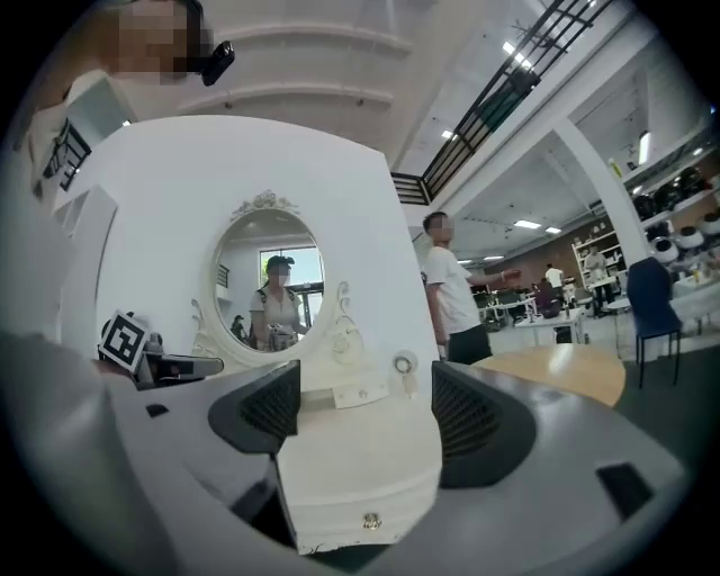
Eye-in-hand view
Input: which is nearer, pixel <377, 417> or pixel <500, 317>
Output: Pixel <377, 417>
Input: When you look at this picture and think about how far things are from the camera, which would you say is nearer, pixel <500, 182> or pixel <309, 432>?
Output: Pixel <309, 432>
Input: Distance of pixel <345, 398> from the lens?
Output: 45.2 cm
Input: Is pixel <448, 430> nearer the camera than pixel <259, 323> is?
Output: Yes
